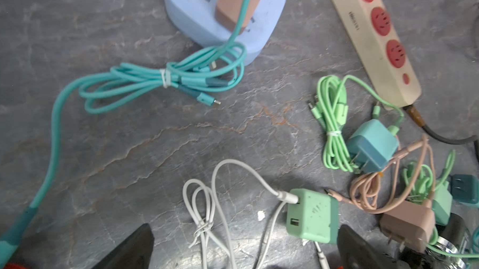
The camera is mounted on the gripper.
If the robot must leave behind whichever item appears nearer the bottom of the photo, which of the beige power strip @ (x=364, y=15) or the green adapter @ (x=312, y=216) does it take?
the beige power strip
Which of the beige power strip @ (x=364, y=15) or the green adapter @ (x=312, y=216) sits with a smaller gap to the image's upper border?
the beige power strip
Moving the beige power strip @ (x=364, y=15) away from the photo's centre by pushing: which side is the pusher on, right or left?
left
